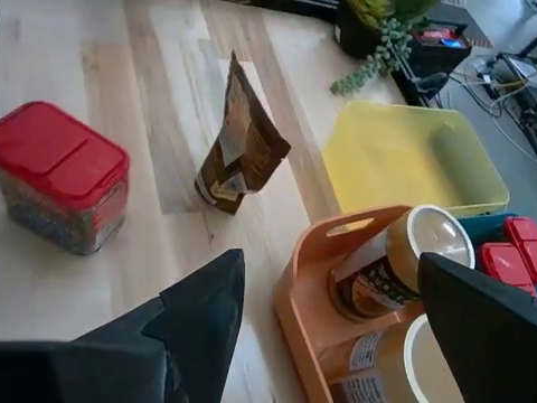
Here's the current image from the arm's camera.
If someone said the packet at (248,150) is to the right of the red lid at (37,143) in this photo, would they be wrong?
no

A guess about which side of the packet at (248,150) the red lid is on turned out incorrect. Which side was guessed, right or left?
right

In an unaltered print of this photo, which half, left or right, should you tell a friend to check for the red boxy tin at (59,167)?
left

